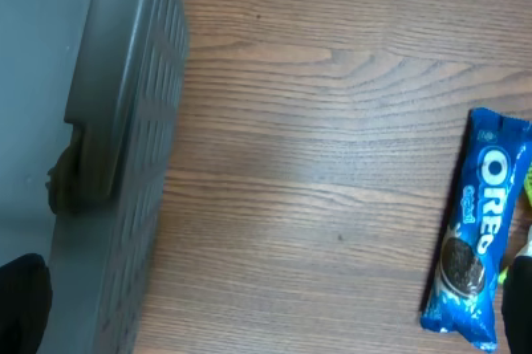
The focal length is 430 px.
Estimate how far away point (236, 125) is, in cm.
38.8
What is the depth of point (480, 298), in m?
0.355
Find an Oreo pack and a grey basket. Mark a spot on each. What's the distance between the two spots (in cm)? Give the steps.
Oreo pack: pixel (506, 138), depth ≈ 36.4 cm
Grey basket: pixel (13, 13), depth ≈ 38.3 cm
Difference in the image plane ≈ 44.4 cm
Depth difference = 38.3 - 36.4 = 1.9 cm
Total distance = √(difference in the image plane² + depth difference²) = √(44.4² + 1.9²) = 44.4 cm
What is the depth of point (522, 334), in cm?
8.2
